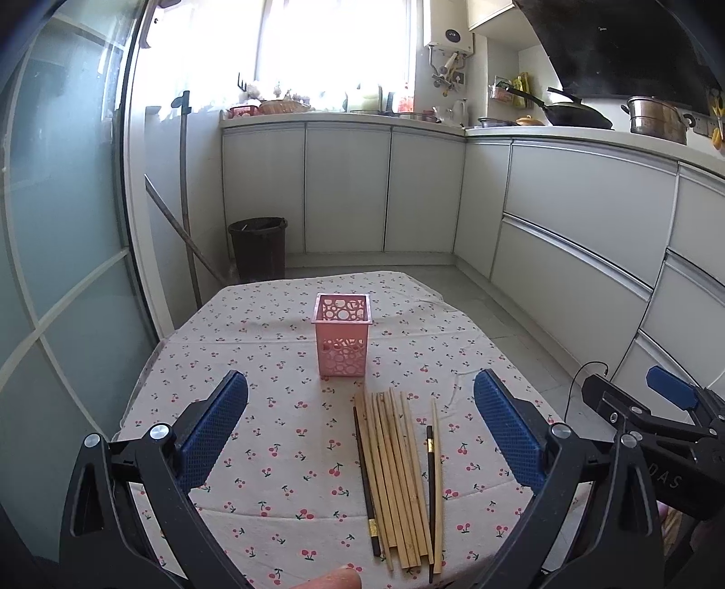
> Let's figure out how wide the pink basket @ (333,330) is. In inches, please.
I'd say 2.7 inches.
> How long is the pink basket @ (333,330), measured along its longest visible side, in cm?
12.2 centimetres, roughly.
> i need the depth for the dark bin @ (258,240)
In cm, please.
Around 102.7 centimetres.
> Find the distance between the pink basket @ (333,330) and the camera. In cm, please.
Close to 36.5 centimetres.
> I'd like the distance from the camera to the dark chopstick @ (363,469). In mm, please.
Estimated at 267 millimetres.
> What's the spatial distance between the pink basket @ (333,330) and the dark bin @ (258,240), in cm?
It's about 80.3 centimetres.
